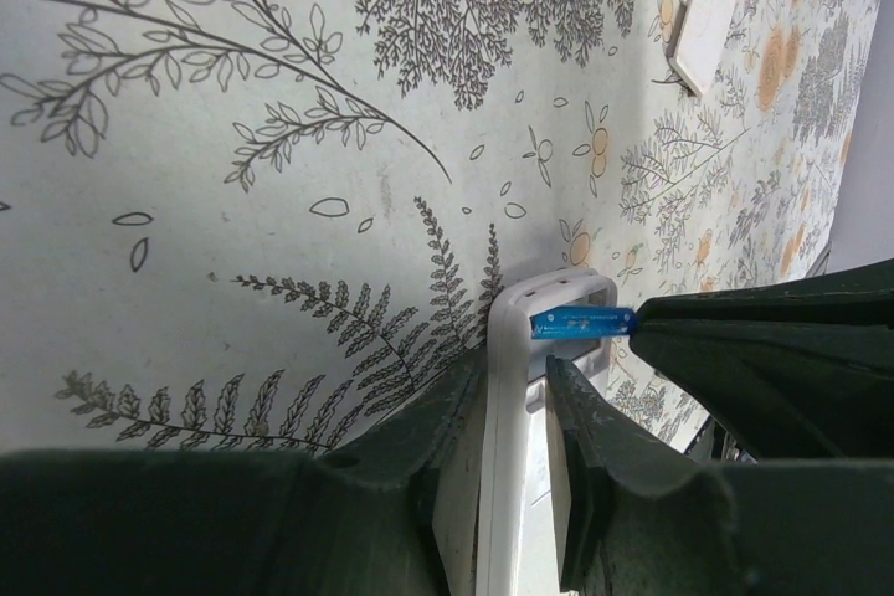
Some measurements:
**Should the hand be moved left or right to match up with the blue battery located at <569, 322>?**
Right

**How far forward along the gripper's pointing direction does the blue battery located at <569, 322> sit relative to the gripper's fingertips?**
Approx. 16 millimeters

